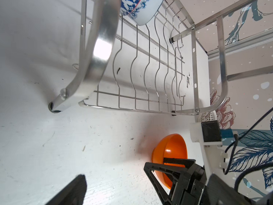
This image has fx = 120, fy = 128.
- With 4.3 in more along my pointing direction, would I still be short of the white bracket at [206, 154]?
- no
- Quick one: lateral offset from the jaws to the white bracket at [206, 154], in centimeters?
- For the white bracket at [206, 154]: 10.0 cm right.
